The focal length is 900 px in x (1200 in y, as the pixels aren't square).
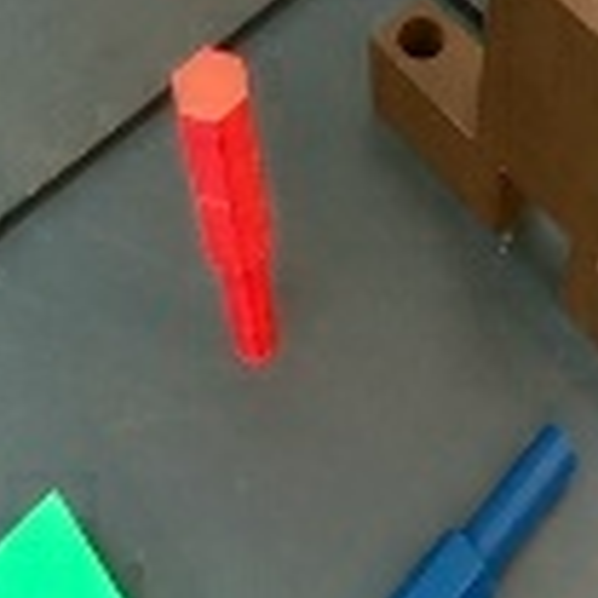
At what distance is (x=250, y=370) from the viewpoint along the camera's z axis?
33.0 cm

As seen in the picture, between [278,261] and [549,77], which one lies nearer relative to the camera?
[549,77]

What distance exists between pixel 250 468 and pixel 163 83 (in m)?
0.139

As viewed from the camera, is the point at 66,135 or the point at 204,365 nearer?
the point at 204,365

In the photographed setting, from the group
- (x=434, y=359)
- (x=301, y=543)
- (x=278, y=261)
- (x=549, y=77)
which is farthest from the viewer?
(x=278, y=261)

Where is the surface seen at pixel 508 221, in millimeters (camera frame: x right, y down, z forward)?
(82, -23, 343)

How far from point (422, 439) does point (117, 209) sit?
0.142 m

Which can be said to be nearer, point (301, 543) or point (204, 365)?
point (301, 543)

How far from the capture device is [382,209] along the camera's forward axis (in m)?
0.356

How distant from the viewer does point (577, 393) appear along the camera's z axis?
12.33 inches

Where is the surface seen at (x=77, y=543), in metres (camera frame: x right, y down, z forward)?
(-0.064, 0.053, 0.275)

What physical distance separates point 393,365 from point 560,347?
2.41 inches

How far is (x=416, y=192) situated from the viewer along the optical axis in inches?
14.13

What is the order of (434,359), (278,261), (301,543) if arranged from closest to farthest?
(301,543)
(434,359)
(278,261)

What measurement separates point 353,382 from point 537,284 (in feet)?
0.249

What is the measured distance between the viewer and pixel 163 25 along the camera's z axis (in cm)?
38.3

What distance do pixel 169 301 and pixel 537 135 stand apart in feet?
0.472

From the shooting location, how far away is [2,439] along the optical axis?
32.7 cm

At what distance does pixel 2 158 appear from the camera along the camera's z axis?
36.0 centimetres

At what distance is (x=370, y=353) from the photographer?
328 mm

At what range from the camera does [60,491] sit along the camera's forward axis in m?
0.316

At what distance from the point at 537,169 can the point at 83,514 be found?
17.7cm

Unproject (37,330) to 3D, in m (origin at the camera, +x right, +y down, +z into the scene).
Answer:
(-0.095, 0.008, 0.346)
